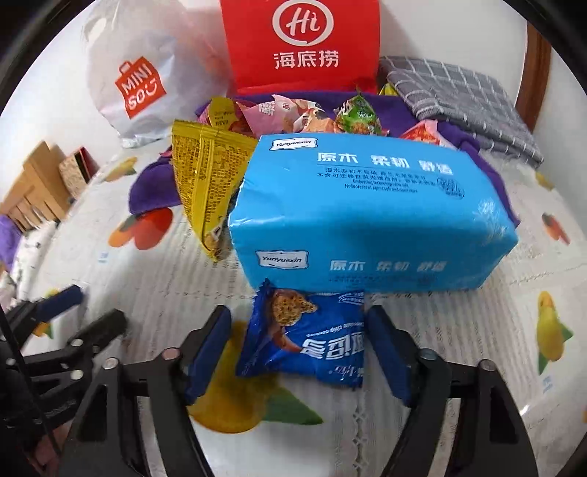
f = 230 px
In this photo, of pixel (281, 80) and pixel (320, 167), the more distant one is pixel (281, 80).
In this photo, of pixel (301, 364) and pixel (165, 148), the more distant one is pixel (165, 148).
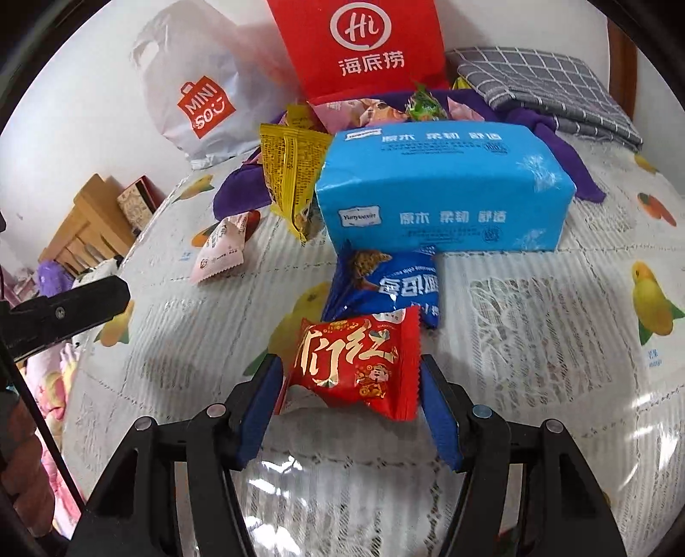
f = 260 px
In this photo, of pixel (186, 145) and pixel (344, 119), the more distant one is pixel (186, 145).
In this photo, of pixel (242, 173) and pixel (384, 196), the more distant one is pixel (242, 173).
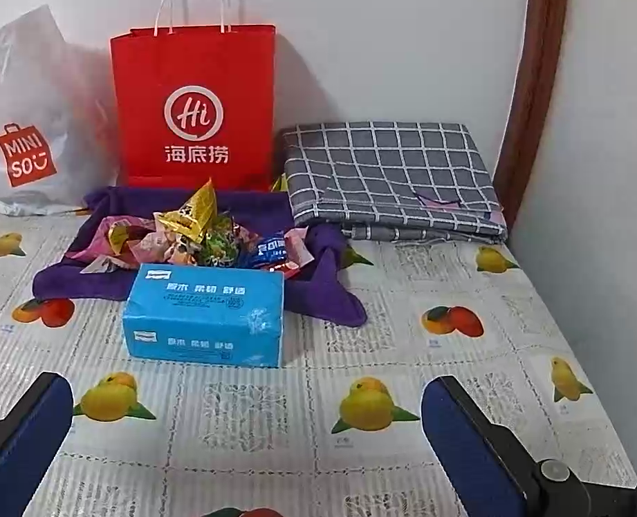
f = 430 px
In this photo, of pixel (157, 10) and pixel (14, 312), the more distant one is pixel (157, 10).
In this photo, of pixel (552, 274) and pixel (570, 37), the more distant one is pixel (552, 274).
